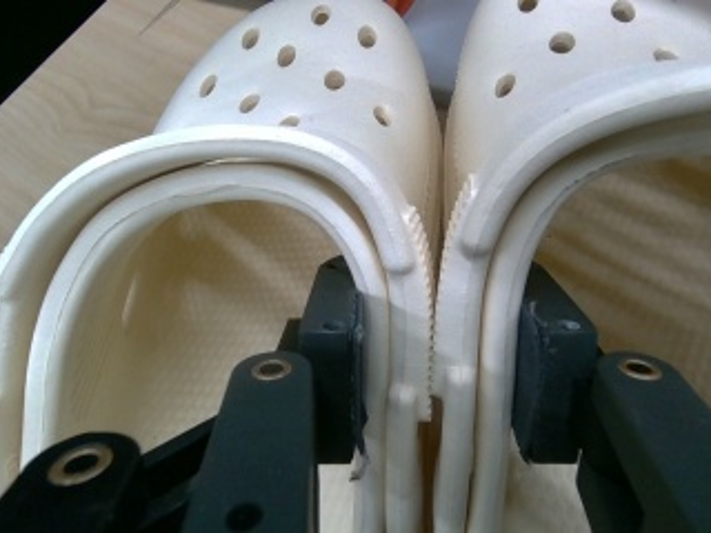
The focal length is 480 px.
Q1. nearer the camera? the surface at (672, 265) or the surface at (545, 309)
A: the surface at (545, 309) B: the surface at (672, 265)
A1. A

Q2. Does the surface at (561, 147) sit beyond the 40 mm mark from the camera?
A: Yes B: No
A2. A

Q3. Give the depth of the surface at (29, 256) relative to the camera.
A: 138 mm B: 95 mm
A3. B

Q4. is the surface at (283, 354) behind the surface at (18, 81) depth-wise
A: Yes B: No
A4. B

